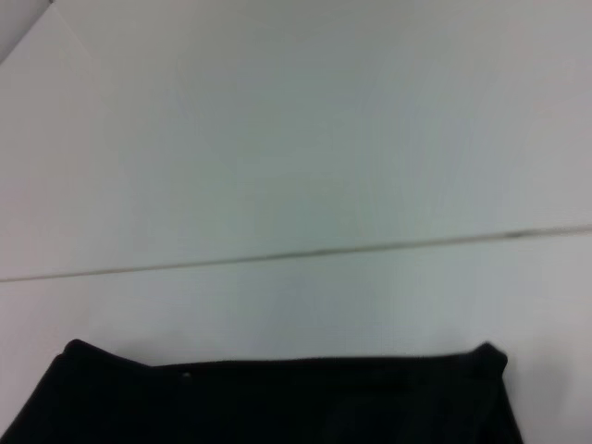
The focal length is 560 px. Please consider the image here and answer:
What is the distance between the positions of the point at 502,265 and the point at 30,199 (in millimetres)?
431

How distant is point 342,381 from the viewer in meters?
0.275

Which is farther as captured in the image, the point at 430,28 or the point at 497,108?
the point at 430,28

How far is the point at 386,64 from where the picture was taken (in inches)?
17.95

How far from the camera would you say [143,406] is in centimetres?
29.5

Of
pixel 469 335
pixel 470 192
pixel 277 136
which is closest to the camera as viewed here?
pixel 469 335

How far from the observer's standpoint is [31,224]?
0.497 meters

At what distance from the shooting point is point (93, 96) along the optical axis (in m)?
0.631

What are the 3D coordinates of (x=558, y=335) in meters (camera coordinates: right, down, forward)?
(0.116, 0.051, 0.256)

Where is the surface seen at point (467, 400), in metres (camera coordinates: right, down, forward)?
(0.071, 0.076, 0.241)

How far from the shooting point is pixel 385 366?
0.272 metres

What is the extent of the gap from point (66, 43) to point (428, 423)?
0.754 metres

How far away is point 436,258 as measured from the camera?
310 mm

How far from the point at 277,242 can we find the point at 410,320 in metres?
0.110

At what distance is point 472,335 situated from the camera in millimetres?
271

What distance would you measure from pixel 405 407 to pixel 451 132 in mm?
195

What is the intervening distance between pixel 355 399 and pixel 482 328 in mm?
70

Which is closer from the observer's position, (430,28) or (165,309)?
(165,309)

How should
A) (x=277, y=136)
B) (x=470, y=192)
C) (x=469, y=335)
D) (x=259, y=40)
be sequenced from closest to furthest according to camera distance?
(x=469, y=335), (x=470, y=192), (x=277, y=136), (x=259, y=40)

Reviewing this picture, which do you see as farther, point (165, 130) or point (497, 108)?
point (165, 130)

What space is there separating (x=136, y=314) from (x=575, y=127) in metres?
0.296

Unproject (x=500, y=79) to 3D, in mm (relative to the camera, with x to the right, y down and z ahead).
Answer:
(138, -100, 390)

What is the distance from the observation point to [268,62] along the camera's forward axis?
1.748 ft
